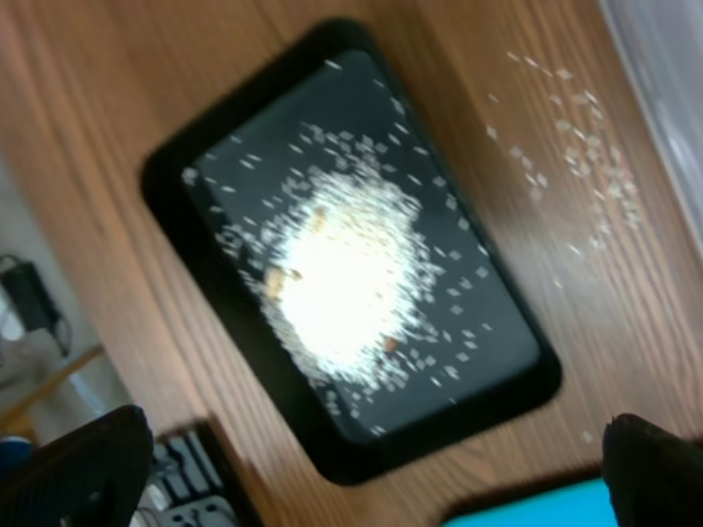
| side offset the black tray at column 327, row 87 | 35 mm left |
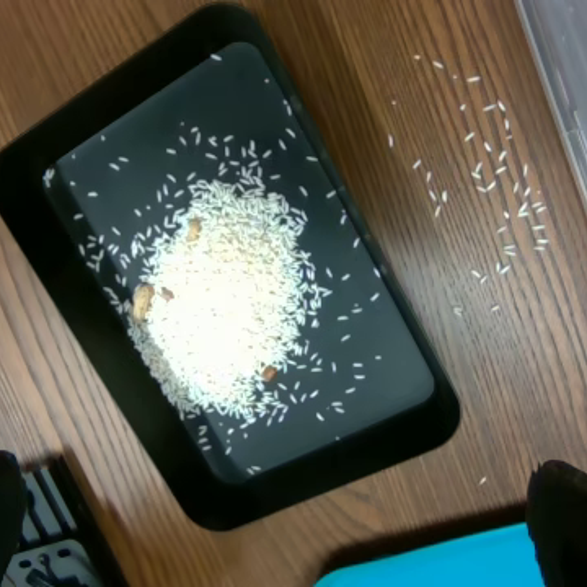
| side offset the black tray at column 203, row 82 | 45 mm left |
